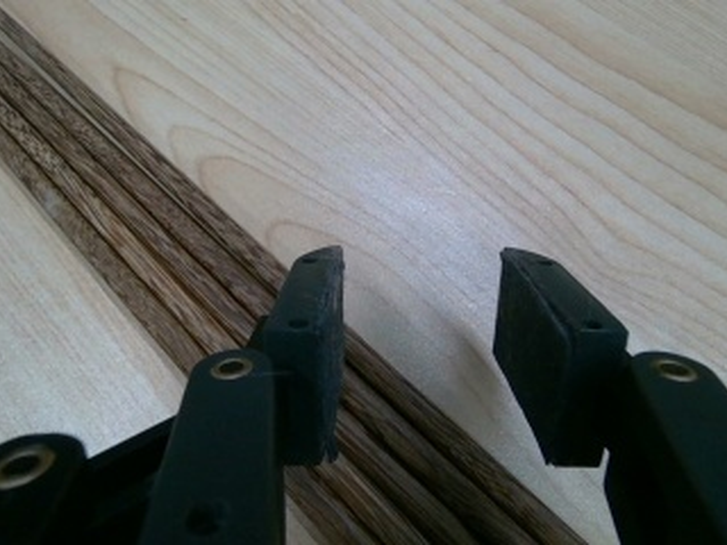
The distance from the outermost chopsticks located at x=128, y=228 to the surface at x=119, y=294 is 19mm.
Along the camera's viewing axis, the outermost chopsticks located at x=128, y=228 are 128mm out.
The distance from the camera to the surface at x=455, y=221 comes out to 130mm.
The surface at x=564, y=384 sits 72mm from the camera.
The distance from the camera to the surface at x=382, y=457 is 104mm.
